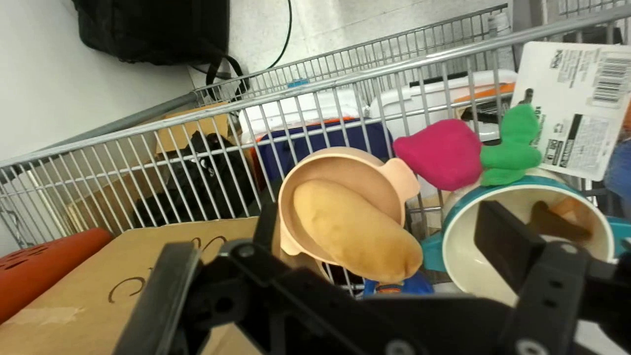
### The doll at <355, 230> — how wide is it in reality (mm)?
Around 62 mm.

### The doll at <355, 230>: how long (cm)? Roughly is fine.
Around 13 cm.

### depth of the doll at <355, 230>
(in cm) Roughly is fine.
Around 31 cm.

